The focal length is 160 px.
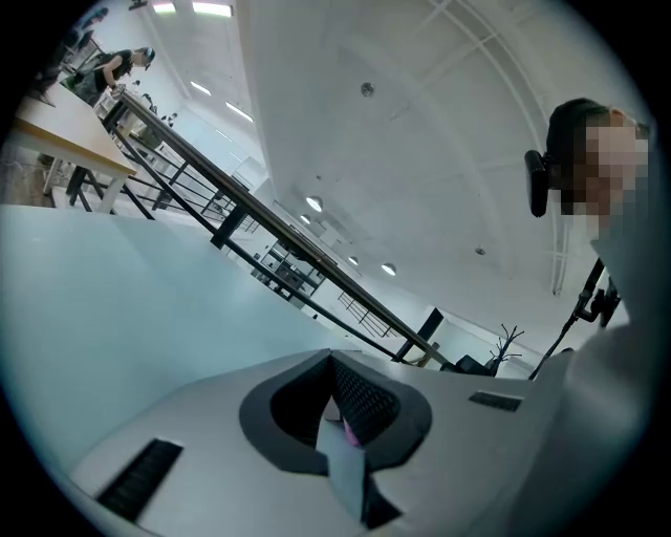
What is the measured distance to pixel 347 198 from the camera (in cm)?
411.9

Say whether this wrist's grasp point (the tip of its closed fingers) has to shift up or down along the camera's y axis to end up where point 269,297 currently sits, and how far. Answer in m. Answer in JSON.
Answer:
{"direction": "down", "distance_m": 0.064}

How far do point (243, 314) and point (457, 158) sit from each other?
2.895m

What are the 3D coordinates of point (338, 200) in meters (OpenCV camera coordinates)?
(0.079, -2.020, 4.452)

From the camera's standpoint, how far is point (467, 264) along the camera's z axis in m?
2.814

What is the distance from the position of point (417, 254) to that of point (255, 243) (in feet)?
20.452

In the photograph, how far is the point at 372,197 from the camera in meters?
3.490

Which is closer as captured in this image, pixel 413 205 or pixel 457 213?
pixel 457 213

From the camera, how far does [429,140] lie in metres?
1.725

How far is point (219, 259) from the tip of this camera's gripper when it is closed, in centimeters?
64.8

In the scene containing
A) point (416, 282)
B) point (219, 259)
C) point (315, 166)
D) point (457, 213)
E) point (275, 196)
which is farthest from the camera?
point (275, 196)

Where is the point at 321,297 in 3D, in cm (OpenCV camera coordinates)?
(-65.5, 131.1, 726.1)

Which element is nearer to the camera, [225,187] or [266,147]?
[225,187]

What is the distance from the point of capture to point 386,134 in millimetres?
2091

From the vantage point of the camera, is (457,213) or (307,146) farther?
(307,146)

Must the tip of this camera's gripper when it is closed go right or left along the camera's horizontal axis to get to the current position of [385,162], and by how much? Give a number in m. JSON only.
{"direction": "right", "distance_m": 0.921}

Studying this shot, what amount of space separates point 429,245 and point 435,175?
1657 mm

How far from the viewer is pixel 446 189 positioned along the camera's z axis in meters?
2.142

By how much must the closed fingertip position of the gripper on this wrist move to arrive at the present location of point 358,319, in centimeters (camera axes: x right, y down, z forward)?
(82.9, 181.1, 557.7)

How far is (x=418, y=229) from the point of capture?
10.565ft

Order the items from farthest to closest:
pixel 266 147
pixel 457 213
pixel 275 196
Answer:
pixel 275 196, pixel 266 147, pixel 457 213

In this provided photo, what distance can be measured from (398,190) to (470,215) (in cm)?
141.6

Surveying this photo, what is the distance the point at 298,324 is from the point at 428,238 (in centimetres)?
352.1

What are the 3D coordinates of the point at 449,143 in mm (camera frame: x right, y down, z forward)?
(1576, -1750, 1560)

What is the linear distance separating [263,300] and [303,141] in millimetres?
3861

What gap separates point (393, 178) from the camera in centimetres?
273.5

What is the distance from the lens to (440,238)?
9.642 feet
